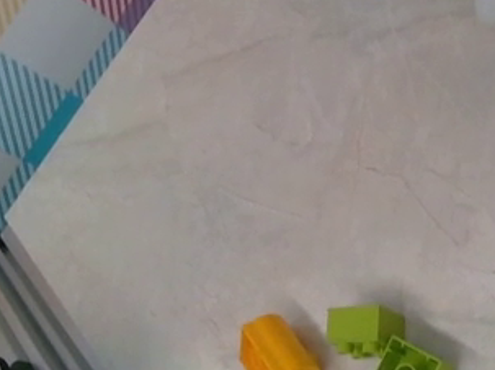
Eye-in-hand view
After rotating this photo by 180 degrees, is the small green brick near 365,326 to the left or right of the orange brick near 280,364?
Left.

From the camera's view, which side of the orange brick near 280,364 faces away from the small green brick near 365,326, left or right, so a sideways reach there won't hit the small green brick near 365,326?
Left.

